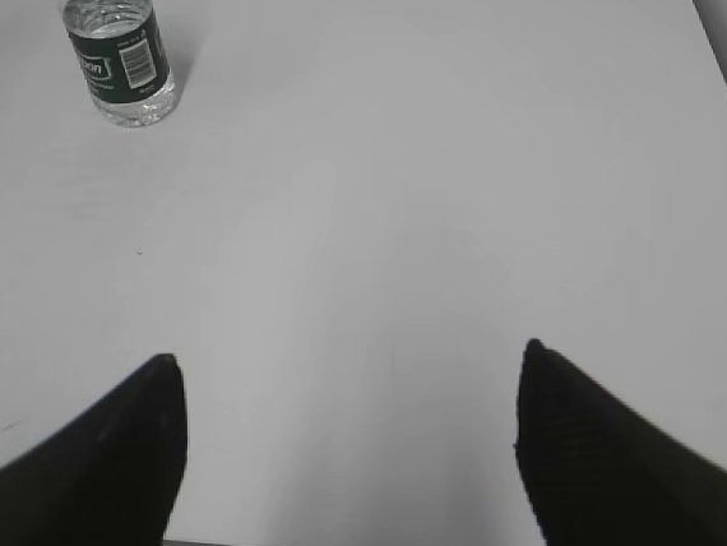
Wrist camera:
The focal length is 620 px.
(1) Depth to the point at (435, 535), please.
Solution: 31.0 centimeters
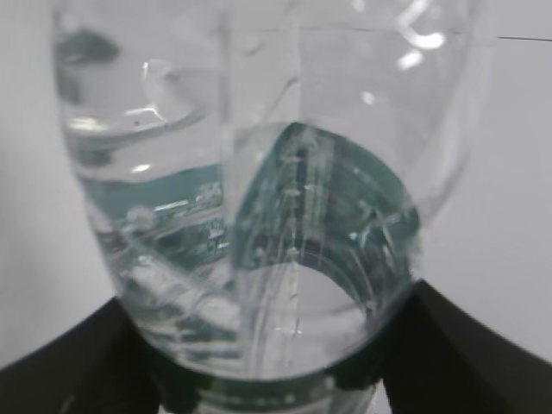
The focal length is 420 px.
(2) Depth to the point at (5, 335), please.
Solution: 17.5 centimeters
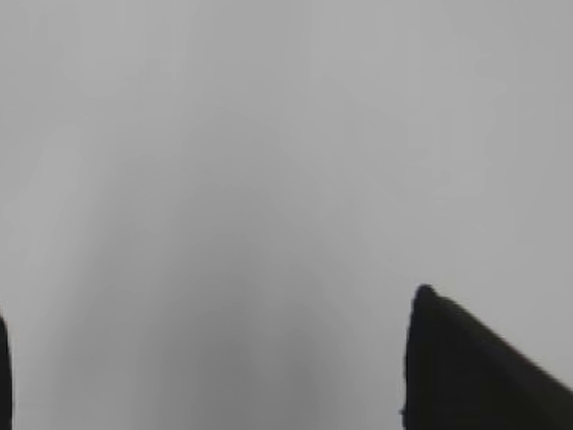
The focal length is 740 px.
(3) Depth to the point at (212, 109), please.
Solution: 34.2 centimeters
